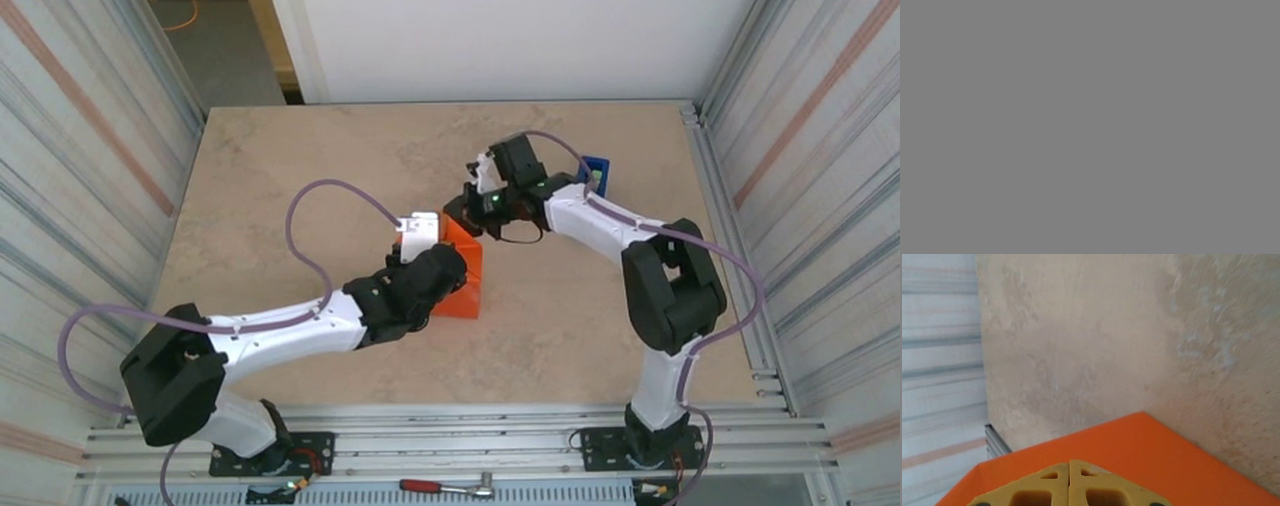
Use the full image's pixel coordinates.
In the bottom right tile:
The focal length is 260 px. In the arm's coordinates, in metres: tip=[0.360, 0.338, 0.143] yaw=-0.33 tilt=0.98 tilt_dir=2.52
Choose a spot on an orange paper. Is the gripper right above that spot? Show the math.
Orange paper: pixel (1182, 467)
Where the gripper would land: (1235, 406)
Error right in the picture: about -0.012 m
Error up in the picture: about -0.039 m
Picture right, in the arm's axes = (cos(yaw), sin(yaw)) = (cos(-0.33), sin(-0.33)) = (0.946, -0.324)
Picture up, in the arm's axes = (-sin(yaw), cos(yaw)) = (0.324, 0.946)
Move = error right * picture right + error up * picture up = -0.012 * (0.946, -0.324) + (-0.039) * (0.324, 0.946) = (-0.024, -0.033) m
Target = tip + move = (0.360, 0.338) + (-0.024, -0.033) = (0.336, 0.305) m
Distance to move = sqrt((-0.024)^2 + (-0.033)^2) = 0.041 m
Lined up (within 0.02 m)? 0.041 >= 0.02, so no
